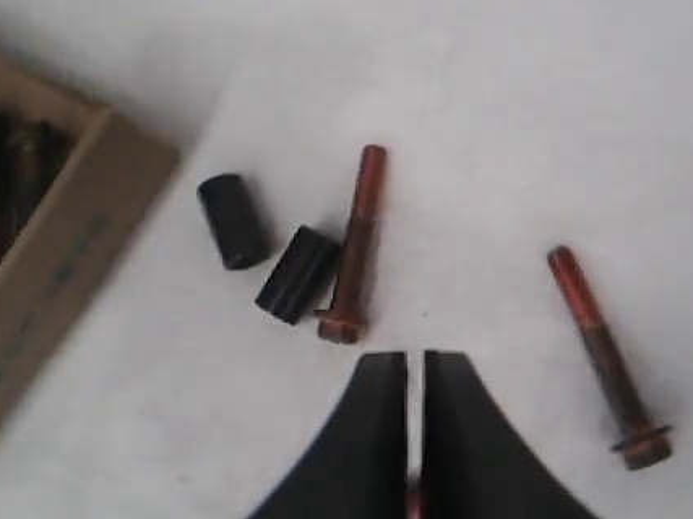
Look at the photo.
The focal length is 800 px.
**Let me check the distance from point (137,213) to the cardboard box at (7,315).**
2.4 in.

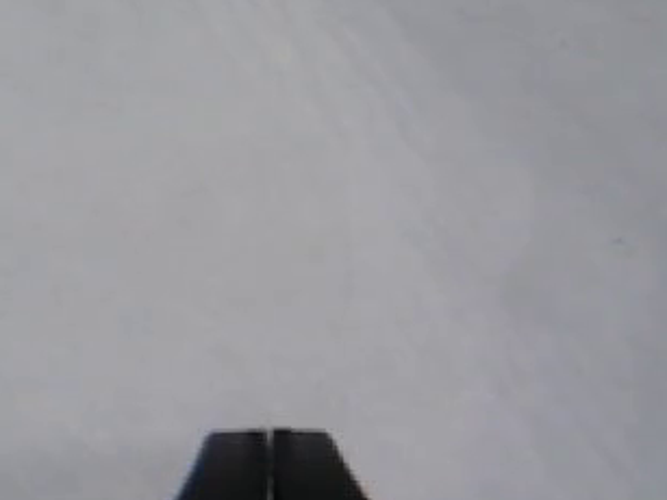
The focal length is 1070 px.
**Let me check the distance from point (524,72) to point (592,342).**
3.3 in.

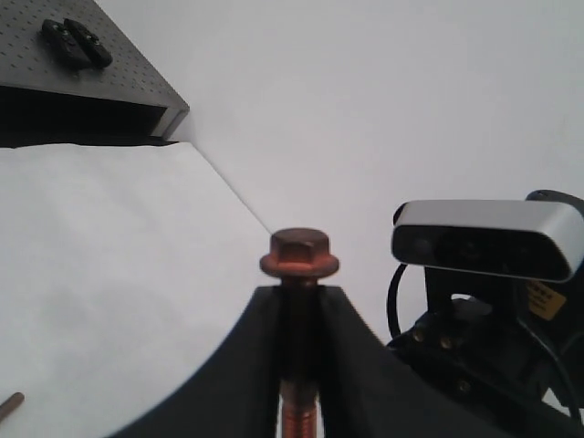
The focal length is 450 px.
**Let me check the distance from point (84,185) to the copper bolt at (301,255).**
22.6 in.

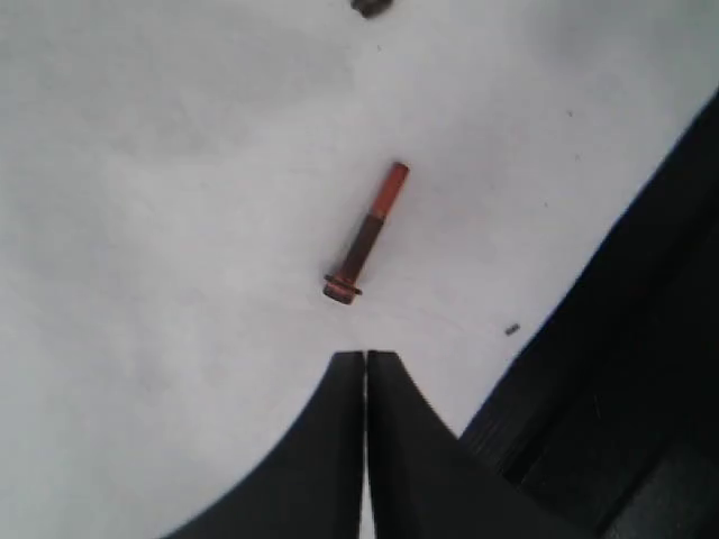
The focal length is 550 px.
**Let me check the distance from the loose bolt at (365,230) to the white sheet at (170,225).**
3.8 in.

